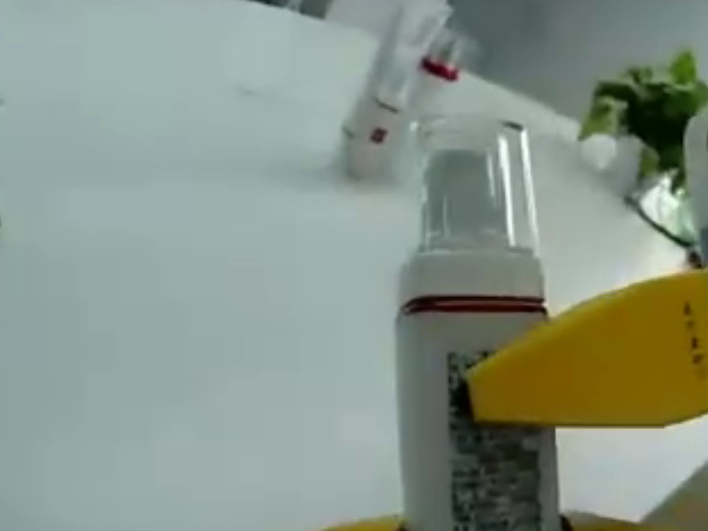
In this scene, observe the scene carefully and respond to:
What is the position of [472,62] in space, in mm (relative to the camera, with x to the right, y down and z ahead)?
(810, -1538, 3342)

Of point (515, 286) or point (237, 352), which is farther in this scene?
point (237, 352)

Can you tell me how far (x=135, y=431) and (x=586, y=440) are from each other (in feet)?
0.930

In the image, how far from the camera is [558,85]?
8.961ft

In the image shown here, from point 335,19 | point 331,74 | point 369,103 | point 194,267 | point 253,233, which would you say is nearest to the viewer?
point 194,267

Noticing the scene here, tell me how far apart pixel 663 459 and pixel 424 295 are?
0.347 metres

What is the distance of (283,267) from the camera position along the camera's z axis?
1.076 ft

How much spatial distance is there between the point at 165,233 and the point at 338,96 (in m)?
0.421

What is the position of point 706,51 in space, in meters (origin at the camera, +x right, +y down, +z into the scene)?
(1.797, -1.235, 1.912)

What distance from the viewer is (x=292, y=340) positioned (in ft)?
0.914

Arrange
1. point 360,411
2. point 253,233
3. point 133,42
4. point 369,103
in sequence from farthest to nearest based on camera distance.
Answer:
point 133,42, point 369,103, point 253,233, point 360,411

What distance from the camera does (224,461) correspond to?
0.668 ft

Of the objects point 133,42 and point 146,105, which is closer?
point 146,105

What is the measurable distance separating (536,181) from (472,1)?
332.9 centimetres

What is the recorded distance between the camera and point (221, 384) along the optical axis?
0.776 feet

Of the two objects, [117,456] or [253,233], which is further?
[253,233]

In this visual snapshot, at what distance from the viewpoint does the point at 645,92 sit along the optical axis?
3.004ft

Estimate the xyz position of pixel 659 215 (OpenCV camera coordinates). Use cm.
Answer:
(66.7, -12.4, 91.5)

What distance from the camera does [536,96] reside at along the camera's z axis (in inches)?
113.33

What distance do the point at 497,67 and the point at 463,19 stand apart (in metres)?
0.643

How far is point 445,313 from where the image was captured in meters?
0.082

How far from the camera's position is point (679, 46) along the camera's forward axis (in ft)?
6.715

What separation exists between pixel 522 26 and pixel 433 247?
3.505 meters
